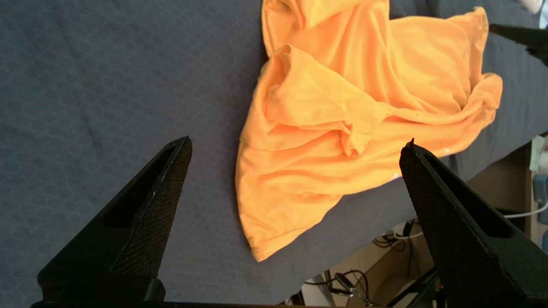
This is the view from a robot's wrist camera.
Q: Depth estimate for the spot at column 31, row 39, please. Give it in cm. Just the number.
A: 15
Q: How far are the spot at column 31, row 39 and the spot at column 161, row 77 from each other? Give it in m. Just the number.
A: 0.07
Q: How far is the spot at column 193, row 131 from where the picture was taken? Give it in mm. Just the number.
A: 215
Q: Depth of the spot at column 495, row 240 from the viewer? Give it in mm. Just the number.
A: 71
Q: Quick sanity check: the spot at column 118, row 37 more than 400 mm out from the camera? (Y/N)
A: N
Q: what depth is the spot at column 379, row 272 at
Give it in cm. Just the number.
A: 128
